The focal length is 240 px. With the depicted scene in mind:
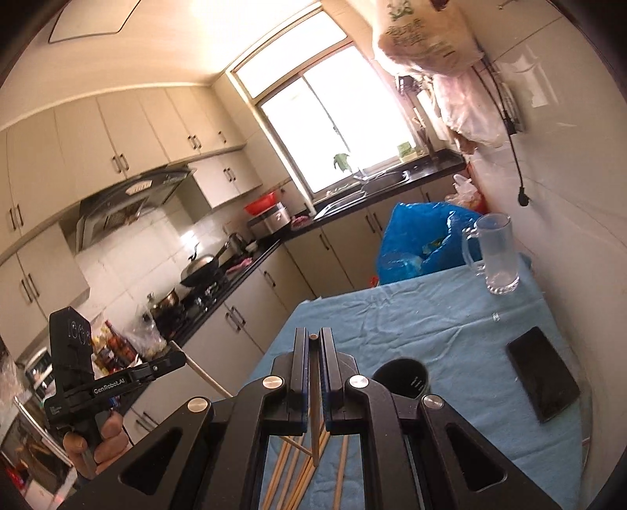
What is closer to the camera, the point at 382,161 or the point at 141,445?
the point at 141,445

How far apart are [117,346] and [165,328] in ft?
1.058

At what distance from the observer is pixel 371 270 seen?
172.0 centimetres

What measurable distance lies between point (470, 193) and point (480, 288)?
31.14 inches

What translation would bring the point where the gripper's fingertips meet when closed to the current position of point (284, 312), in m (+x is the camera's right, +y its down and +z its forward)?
(-0.175, 0.259, 1.574)

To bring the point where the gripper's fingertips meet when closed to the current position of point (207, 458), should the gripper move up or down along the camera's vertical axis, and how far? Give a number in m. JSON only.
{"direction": "down", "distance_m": 0.021}

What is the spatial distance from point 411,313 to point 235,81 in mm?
2580

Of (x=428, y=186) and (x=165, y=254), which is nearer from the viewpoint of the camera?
(x=428, y=186)

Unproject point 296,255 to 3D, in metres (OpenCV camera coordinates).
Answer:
(-0.096, -0.123, 1.896)

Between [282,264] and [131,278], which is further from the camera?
[282,264]

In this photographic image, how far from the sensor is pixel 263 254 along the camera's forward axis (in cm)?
168.6

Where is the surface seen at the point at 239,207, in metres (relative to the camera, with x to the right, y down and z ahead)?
(-0.706, -0.650, 2.323)

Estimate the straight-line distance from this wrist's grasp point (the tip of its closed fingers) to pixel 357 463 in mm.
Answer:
295

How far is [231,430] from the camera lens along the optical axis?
0.055m

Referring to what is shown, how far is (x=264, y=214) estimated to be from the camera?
5.790 feet

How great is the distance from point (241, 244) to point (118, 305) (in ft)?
3.803

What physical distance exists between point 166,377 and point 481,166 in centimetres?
172.1

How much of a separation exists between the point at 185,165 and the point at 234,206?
777mm

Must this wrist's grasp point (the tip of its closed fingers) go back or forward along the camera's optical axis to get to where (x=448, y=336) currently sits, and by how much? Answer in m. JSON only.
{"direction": "forward", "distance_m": 0.261}

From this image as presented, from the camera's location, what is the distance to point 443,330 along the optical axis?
0.408 metres

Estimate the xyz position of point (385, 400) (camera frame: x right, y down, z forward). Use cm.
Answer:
(2.5, 4.2, 6.7)

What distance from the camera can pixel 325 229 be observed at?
66.26 inches

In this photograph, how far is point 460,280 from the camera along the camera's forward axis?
496mm

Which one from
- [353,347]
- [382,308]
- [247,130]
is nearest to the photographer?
[353,347]

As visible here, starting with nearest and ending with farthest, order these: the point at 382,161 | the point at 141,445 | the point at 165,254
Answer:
the point at 141,445 < the point at 165,254 < the point at 382,161

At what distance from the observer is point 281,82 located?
1.722 m

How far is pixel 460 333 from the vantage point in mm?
375
